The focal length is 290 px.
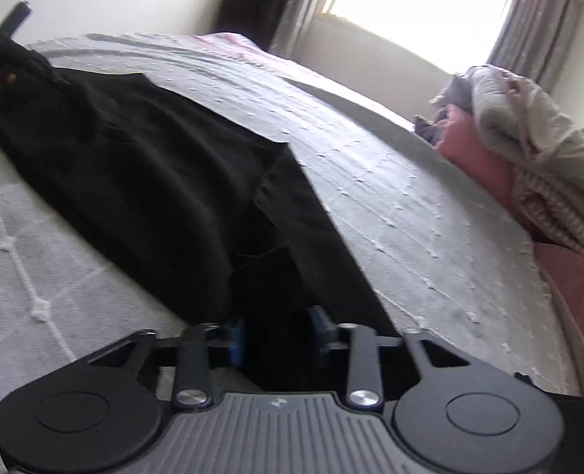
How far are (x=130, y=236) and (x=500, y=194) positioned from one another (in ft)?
2.599

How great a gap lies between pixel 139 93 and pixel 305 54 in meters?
2.266

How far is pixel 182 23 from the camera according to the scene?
1.610 m

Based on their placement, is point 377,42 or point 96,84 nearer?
point 96,84

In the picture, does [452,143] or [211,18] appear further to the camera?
[211,18]

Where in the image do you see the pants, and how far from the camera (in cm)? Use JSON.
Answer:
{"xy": [150, 181], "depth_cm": 23.0}

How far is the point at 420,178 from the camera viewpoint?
576 millimetres

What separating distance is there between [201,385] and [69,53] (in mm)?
917

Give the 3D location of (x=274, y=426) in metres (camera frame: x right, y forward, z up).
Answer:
(-0.003, 0.048, -0.036)

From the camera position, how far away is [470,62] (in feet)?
5.738

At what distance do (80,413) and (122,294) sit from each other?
5.49 inches

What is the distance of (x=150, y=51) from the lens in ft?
2.388

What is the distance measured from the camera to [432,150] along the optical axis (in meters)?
0.671

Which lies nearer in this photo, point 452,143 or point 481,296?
point 481,296

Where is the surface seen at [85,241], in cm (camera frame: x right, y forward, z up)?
(-15.2, 17.7, -0.3)

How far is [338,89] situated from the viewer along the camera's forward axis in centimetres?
111.0

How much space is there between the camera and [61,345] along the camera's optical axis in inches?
4.74

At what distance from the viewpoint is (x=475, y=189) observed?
24.44 inches
